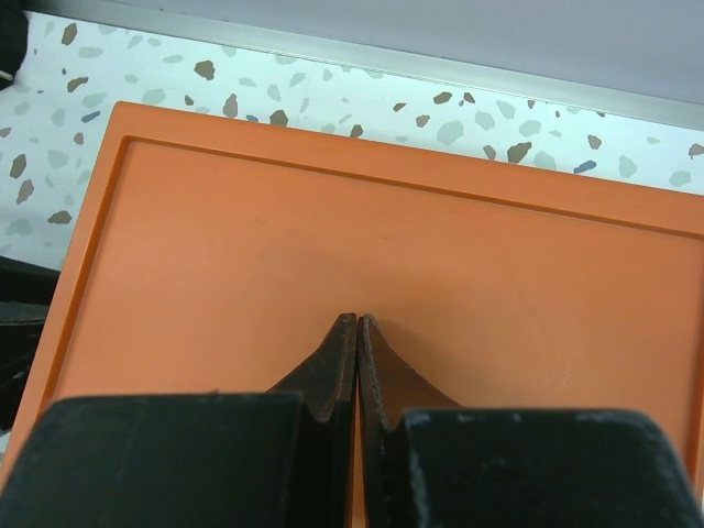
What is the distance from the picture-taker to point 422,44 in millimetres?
329

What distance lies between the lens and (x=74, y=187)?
334 mm

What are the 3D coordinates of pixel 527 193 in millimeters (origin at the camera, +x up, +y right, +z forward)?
(27, 57, 148)

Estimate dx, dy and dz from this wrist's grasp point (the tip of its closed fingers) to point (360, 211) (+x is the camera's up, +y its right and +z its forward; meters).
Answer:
(0.039, 0.001, 0.008)

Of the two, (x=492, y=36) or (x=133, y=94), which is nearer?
(x=492, y=36)

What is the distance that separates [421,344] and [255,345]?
59 mm

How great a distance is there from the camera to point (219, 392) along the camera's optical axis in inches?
6.07

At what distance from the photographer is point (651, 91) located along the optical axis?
30.9cm

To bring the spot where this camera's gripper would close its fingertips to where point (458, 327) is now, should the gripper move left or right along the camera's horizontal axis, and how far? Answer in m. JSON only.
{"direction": "right", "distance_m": 0.034}

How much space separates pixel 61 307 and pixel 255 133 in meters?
0.098

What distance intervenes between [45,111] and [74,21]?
82 mm

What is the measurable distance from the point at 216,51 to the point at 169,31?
0.049 meters

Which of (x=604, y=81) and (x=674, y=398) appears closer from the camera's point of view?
(x=674, y=398)

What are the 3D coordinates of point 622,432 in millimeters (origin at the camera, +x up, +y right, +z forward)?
(-12, 19, 32)

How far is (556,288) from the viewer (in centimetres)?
14.5

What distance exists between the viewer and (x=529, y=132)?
305 millimetres

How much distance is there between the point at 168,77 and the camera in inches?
13.44

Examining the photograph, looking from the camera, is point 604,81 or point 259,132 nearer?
point 259,132

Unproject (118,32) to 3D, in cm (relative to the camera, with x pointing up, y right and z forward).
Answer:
(19.7, -20.0, 35.3)

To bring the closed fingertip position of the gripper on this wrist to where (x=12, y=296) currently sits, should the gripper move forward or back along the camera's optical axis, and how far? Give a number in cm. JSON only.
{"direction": "forward", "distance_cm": 8.0}

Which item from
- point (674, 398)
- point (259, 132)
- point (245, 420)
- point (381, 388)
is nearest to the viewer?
point (245, 420)

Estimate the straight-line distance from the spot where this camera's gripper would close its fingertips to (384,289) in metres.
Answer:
0.015

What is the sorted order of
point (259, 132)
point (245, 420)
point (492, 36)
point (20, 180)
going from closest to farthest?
point (245, 420), point (259, 132), point (492, 36), point (20, 180)

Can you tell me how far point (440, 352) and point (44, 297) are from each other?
225mm

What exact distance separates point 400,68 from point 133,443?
0.343 m

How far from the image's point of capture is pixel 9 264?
0.738 feet

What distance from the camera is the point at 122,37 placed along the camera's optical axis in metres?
0.352
